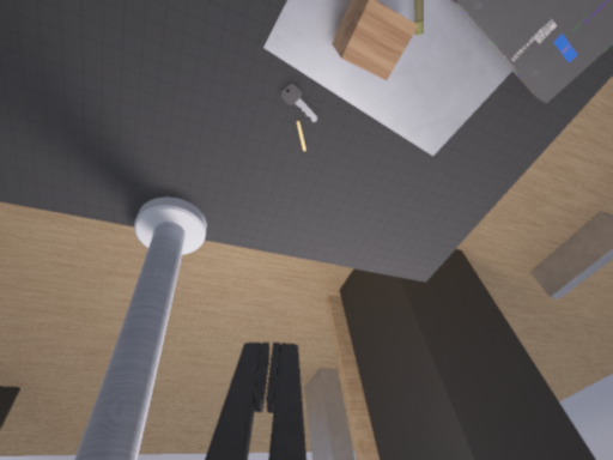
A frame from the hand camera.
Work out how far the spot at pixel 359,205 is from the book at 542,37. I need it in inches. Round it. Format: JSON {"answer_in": 11}
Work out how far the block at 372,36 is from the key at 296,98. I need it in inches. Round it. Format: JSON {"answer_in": 4}
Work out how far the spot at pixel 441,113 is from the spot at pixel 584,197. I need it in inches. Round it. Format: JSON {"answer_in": 79}
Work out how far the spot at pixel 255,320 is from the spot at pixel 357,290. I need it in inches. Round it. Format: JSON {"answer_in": 30}
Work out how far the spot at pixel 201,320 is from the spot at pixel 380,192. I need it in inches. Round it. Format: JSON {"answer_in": 78}
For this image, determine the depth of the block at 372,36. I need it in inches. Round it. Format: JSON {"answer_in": 12}
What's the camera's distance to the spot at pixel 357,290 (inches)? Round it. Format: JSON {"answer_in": 76}
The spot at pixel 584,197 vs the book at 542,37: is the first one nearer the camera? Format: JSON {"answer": false}
